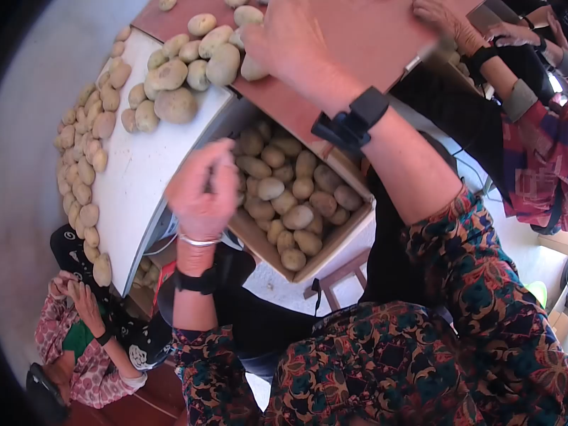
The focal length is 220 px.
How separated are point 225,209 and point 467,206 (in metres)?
0.25

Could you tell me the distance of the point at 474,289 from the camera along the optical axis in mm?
126

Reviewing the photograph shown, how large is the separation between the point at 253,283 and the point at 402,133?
2.471 ft

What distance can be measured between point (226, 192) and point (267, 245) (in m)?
0.35

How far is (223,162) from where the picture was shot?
0.22 metres

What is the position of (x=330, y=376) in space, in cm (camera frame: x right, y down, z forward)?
(4.5, 17.7, 18.3)

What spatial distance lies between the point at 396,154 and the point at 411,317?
0.19m

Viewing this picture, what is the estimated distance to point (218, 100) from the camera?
32.4 centimetres

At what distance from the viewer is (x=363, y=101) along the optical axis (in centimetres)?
14.6

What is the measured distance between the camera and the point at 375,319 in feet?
0.76

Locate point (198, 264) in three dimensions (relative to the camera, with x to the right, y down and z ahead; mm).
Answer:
(-110, 64, 256)

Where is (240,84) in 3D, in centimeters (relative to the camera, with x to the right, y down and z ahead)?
(-7.5, -20.5, 30.1)

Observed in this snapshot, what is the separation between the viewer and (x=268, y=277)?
0.79m

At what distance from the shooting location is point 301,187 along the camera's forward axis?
537 millimetres

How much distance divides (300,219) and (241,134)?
26.4cm

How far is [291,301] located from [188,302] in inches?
23.35

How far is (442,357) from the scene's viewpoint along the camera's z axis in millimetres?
127

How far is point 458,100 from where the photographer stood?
35.4 cm
